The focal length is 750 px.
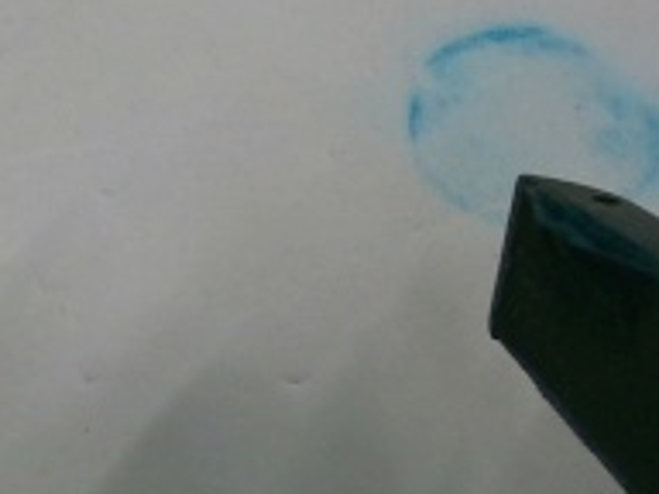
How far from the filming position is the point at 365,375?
129mm

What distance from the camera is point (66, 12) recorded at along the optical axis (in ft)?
0.57

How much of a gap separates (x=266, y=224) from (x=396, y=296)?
28 mm

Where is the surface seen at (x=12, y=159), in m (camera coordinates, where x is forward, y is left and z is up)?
(0.152, 0.068, 0.019)

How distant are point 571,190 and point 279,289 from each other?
0.06m

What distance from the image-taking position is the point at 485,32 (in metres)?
0.17

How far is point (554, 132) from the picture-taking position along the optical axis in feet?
0.51

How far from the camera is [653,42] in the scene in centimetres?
16.5

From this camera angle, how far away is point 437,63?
0.537 feet

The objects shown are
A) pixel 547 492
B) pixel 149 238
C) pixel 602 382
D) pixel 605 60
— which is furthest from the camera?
pixel 605 60

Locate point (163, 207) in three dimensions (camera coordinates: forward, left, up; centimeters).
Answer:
(14.6, 3.3, 0.8)

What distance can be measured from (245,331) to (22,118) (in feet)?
0.24

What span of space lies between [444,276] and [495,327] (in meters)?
0.03

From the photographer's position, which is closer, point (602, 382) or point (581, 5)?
point (602, 382)

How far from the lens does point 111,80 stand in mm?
163

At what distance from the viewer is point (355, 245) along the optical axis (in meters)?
0.14

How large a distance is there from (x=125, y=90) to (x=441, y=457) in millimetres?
100

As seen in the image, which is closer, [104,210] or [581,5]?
[104,210]

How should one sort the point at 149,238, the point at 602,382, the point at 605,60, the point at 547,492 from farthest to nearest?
the point at 605,60 > the point at 149,238 > the point at 547,492 > the point at 602,382

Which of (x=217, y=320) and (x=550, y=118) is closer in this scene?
(x=217, y=320)

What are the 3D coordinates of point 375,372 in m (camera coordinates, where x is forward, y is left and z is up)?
(0.130, -0.007, -0.021)

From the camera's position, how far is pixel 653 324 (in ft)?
0.27

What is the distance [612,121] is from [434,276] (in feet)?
0.16
